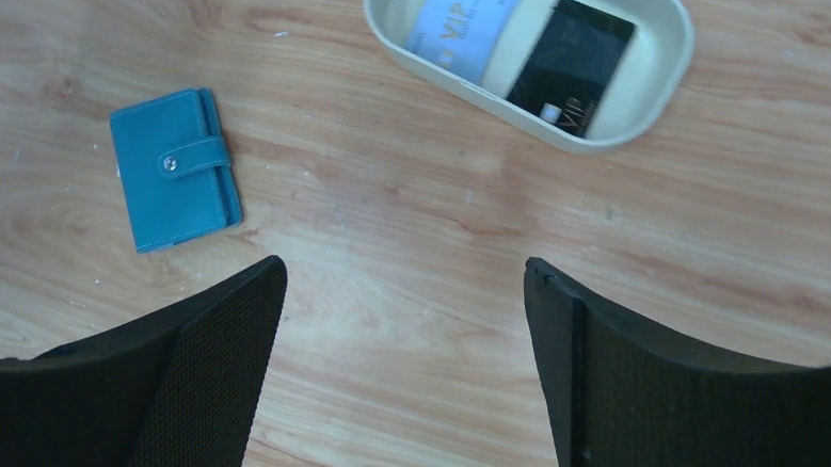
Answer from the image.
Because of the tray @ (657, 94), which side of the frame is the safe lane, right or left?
left
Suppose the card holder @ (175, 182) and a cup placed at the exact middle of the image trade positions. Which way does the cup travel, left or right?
left
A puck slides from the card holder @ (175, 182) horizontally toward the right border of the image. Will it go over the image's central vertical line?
yes
